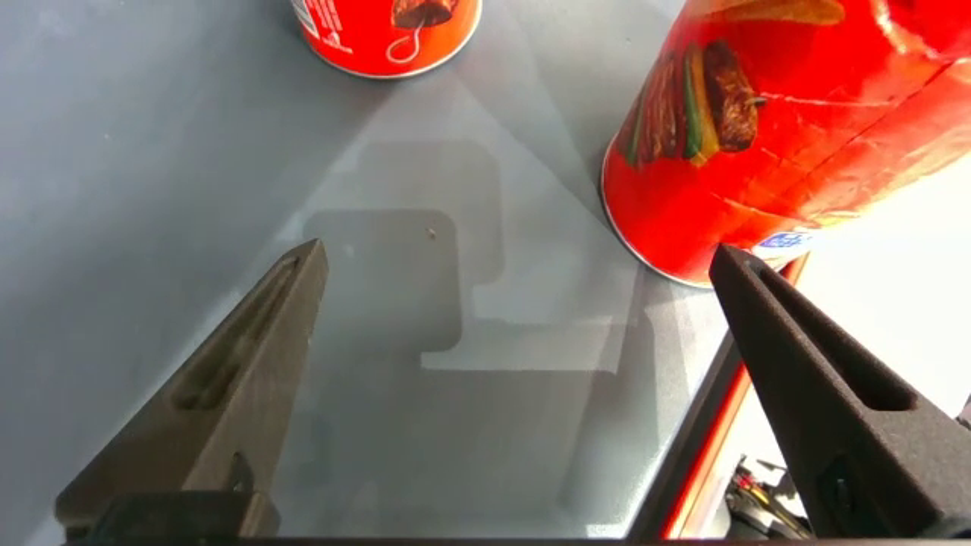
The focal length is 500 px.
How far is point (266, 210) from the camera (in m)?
0.168
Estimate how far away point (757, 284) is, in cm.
10.9
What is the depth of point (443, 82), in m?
0.182
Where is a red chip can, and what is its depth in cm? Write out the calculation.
Location: (383, 38)
Endpoints: (307, 39), (468, 39)
Size in pixels = 468 − 307 = 161 px
Real size ≈ 5.8 cm
Distance from the camera = focal length × real size / size in pixels = 500 × 5.8 / 161 = 18.0 cm
